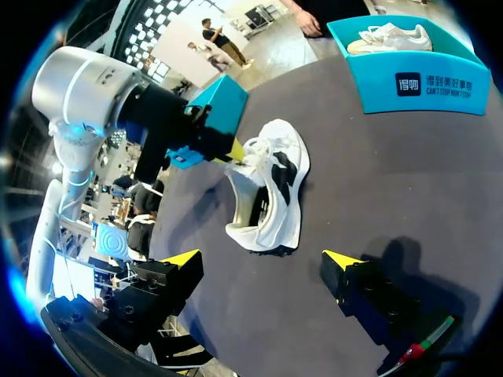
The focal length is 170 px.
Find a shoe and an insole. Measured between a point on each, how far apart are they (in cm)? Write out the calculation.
Shoe: at (266, 182), depth ≈ 26.8 cm
Insole: at (261, 204), depth ≈ 30.7 cm
Gap across the image ≈ 3.9 cm
Depth gap = 30.7 − 26.8 = 3.9 cm
Total distance = √(gap across the image² + depth gap²) = √(3.9² + 3.9²) = 5.5 cm
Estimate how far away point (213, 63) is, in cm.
386.3
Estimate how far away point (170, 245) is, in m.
0.591
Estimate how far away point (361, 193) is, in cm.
23.9
